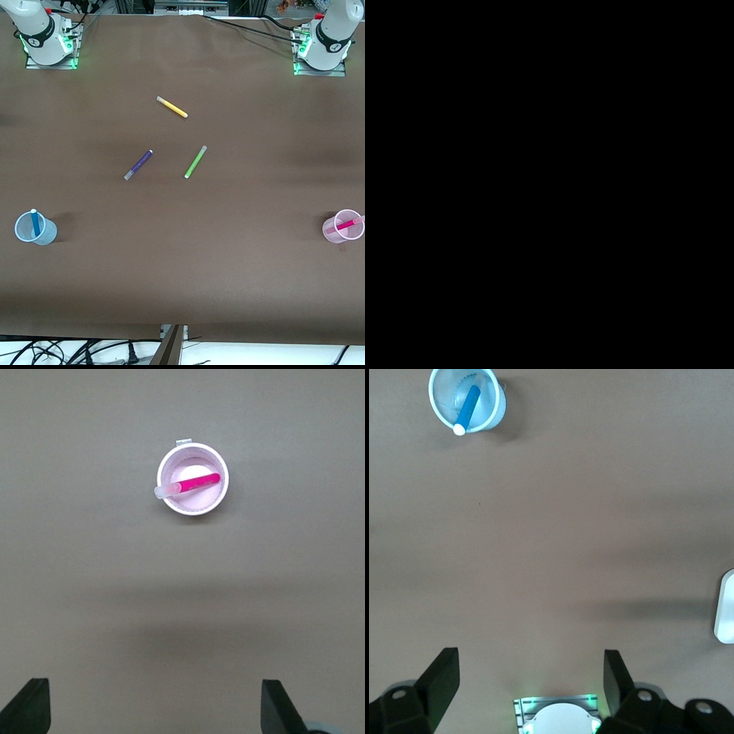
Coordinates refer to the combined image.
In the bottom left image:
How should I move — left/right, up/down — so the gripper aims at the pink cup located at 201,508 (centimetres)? 4.1 cm to the right, then 9.3 cm up
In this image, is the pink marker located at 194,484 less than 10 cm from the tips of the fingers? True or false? false
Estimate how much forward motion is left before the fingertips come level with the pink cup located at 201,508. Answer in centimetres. 35.9 cm
